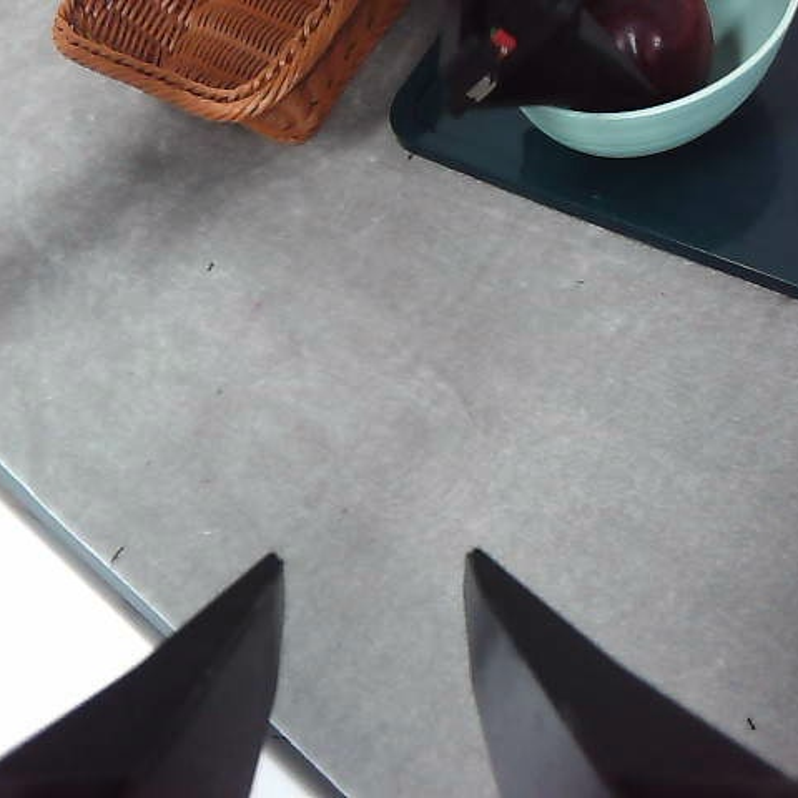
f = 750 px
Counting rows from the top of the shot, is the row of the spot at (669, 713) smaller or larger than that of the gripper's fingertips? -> larger
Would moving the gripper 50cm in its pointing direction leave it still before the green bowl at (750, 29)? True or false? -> false
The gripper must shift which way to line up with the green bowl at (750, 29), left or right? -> right
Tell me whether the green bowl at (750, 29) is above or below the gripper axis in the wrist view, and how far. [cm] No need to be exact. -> up by 10cm
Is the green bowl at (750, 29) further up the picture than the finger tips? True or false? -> true
